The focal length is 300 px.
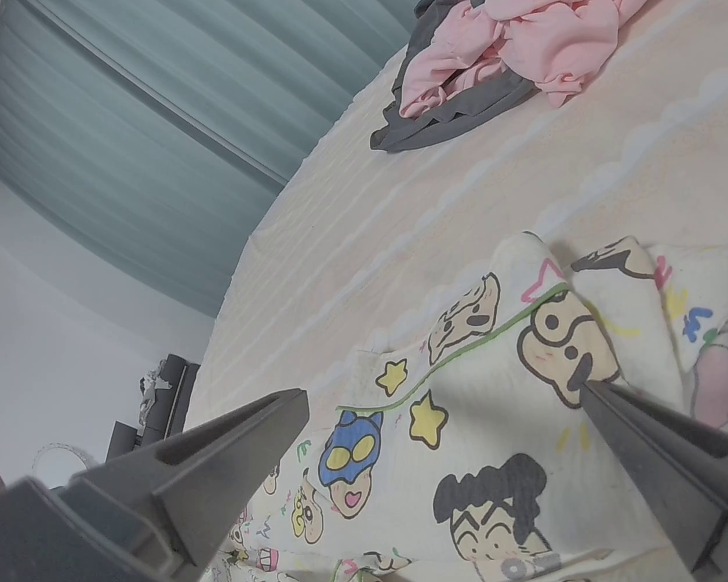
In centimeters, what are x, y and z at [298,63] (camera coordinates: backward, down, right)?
(-116.3, -102.3, -35.9)

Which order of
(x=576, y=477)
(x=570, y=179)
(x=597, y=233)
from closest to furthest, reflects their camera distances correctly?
1. (x=576, y=477)
2. (x=597, y=233)
3. (x=570, y=179)

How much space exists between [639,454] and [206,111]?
183.1 centimetres

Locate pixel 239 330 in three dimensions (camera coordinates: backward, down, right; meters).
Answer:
(-0.689, 0.094, -0.287)

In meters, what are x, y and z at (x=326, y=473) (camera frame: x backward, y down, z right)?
(-0.158, 0.100, -0.024)

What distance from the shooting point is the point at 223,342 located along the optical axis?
0.818 meters

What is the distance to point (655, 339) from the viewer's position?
2.19 inches

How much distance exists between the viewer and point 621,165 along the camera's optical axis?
10.0 centimetres

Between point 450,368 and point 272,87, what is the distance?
5.202 ft

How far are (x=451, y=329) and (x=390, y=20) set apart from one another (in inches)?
57.69

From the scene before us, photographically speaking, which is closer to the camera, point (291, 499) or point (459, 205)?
point (459, 205)

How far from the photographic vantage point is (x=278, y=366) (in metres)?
0.366

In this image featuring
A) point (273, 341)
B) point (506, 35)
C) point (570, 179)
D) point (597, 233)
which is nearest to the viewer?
point (597, 233)

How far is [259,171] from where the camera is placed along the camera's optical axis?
1585 millimetres

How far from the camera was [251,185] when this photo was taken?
1.647 m

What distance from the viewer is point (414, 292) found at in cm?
20.1

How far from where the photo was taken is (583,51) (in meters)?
0.119

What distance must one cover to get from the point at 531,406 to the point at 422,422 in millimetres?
48

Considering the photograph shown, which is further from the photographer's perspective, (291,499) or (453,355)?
(291,499)

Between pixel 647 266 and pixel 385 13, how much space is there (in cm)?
149.4

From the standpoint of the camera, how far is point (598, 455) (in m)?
0.068

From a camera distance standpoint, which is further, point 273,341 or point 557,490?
point 273,341

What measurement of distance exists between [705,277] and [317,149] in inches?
46.30
